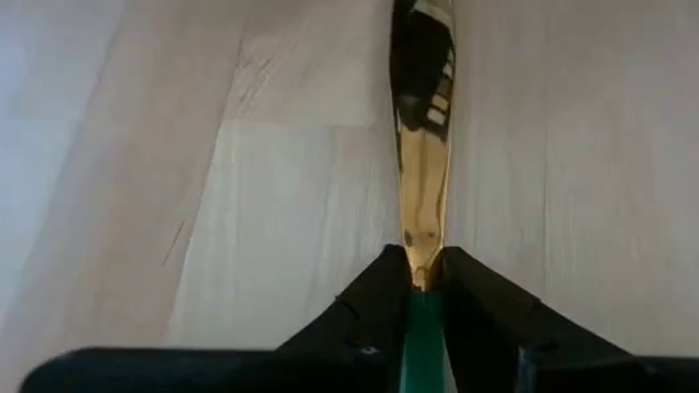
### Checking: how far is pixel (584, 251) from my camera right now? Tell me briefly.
10.7 centimeters.

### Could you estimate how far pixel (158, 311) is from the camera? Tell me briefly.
12.0 centimeters from the camera.

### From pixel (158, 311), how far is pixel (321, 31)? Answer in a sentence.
That's roughly 9.6 centimeters.

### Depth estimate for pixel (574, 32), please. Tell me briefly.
Close to 12.5 centimeters.

